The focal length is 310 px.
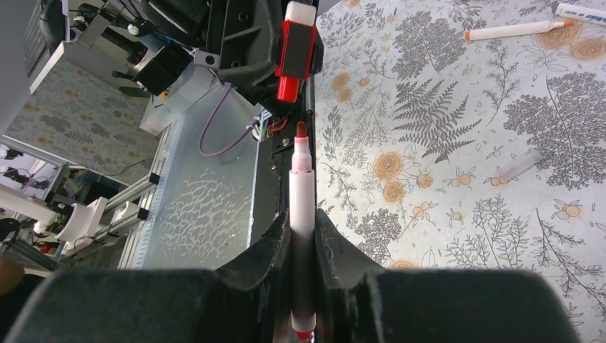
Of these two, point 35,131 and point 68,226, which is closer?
point 68,226

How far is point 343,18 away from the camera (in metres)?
0.64

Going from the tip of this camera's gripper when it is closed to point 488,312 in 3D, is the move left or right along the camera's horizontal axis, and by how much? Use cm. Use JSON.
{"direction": "right", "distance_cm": 1.9}

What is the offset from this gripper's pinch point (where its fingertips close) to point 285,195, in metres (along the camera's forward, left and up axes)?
(0.345, 0.032, -0.014)

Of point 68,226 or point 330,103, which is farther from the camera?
point 68,226

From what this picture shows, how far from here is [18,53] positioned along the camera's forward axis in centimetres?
189.1

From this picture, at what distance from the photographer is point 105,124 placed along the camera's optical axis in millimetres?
2166

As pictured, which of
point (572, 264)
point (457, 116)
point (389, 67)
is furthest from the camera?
point (389, 67)

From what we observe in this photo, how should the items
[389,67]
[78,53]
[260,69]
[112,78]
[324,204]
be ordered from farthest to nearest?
[112,78] > [78,53] > [389,67] > [324,204] > [260,69]

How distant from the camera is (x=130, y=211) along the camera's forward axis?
2.650 ft

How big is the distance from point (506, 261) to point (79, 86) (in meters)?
2.64

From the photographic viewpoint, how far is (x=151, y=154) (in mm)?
2340

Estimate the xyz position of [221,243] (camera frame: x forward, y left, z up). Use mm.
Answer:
(541, 147, -120)

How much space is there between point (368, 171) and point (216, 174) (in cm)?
36.8

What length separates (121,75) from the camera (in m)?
2.19

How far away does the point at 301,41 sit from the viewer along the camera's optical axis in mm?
131

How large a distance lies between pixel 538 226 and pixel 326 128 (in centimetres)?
32.2

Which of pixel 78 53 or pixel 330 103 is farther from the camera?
pixel 78 53

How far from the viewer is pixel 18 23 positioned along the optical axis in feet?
6.39

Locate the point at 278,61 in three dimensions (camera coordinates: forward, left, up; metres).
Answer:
(0.133, 0.012, 0.049)

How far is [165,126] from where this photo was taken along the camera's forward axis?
1.01 metres

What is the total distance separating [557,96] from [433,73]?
0.15 m

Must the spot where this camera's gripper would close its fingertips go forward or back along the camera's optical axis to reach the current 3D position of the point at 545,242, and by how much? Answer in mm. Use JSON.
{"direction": "forward", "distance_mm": 119}

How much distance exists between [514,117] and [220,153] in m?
0.54

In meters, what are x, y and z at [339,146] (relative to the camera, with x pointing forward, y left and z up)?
(0.477, -0.052, 0.045)

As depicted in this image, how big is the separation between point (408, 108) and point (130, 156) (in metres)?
2.27

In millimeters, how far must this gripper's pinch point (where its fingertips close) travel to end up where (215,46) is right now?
134
